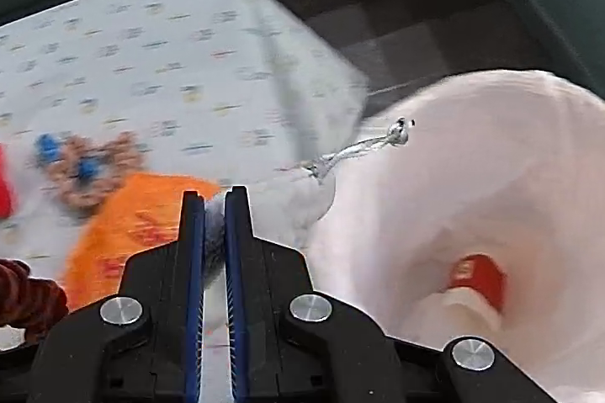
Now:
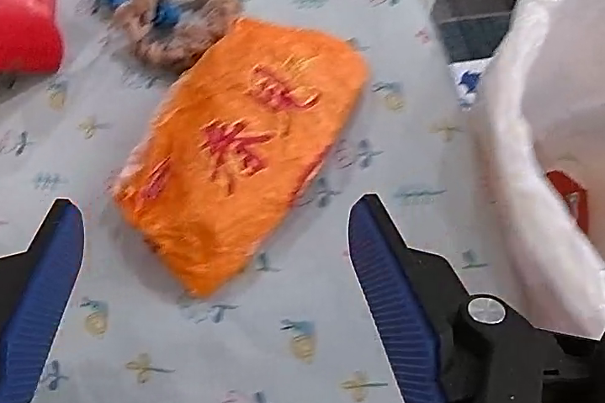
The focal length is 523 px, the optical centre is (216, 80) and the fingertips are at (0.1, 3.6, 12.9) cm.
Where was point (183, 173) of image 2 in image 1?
[84, 294]
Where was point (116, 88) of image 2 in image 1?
[53, 227]
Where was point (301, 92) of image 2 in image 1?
[167, 230]
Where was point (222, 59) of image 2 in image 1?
[116, 207]
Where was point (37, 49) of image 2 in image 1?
out of view
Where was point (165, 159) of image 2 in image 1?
[76, 283]
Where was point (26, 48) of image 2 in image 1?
out of view
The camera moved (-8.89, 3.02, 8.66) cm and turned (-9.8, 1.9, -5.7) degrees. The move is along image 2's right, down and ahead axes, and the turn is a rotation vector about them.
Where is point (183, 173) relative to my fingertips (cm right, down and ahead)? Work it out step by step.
Same point in image 1: (84, 294)
Lens distortion: too large to triangulate
Depth ≈ 23.6 cm
Right of the camera = (x - centre x) · depth / focal length = (183 - 216) · 23.6 / 523 = -1.5 cm
Down from the camera = (y - centre y) · depth / focal length = (173 - 80) · 23.6 / 523 = 4.2 cm
From the fingertips = (right, down, depth) - fingertips = (-1.5, 4.2, 23.6) - (0.1, 3.6, 12.9) = (-1.6, 0.6, 10.7) cm
Between the fingers? no
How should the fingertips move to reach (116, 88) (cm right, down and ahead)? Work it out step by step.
Same point in image 1: (53, 227)
Lens distortion: too large to triangulate
Depth ≈ 30.5 cm
Right of the camera = (x - centre x) · depth / focal length = (116 - 216) · 30.5 / 523 = -5.8 cm
Down from the camera = (y - centre y) · depth / focal length = (88 - 80) · 30.5 / 523 = 0.5 cm
From the fingertips = (right, down, depth) - fingertips = (-5.8, 0.5, 30.5) - (0.1, 3.6, 12.9) = (-5.9, -3.1, 17.6) cm
Between the fingers? no
